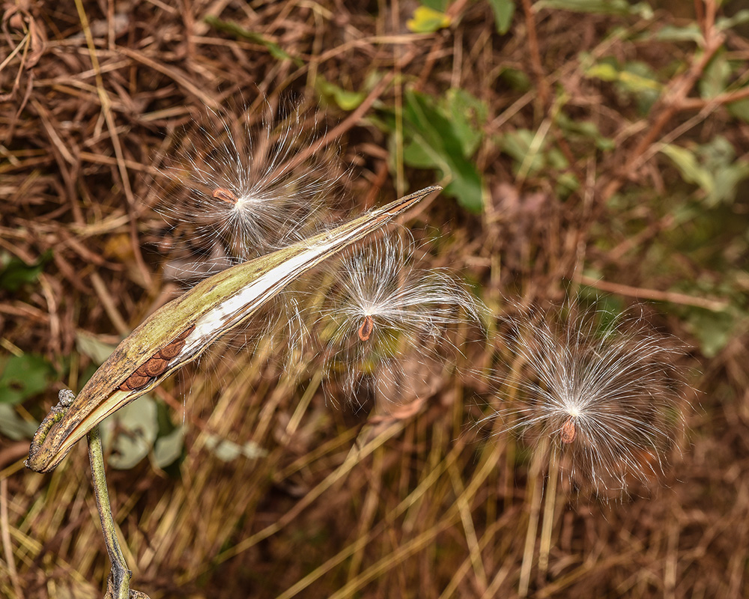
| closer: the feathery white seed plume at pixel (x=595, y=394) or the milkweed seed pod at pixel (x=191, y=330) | milkweed seed pod |
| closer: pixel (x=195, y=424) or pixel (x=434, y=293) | pixel (x=434, y=293) |
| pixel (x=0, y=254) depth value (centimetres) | 24.2 |
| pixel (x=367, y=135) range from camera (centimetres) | 27.0 |
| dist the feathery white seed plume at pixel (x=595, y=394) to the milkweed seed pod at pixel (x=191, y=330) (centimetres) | 10.1 |
